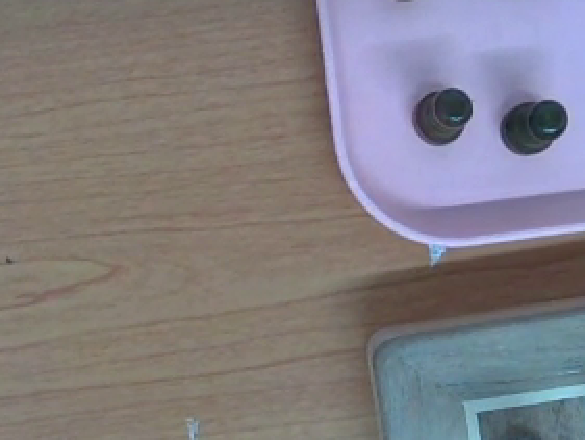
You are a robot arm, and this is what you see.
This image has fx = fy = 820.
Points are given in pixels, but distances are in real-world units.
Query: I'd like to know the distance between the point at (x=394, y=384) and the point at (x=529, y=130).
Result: about 7.9 cm
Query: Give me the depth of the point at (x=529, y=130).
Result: about 22.6 cm
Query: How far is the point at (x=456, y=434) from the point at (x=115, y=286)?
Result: about 10.9 cm
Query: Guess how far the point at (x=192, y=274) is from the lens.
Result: about 24.8 cm
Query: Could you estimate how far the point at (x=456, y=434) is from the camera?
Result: about 22.2 cm
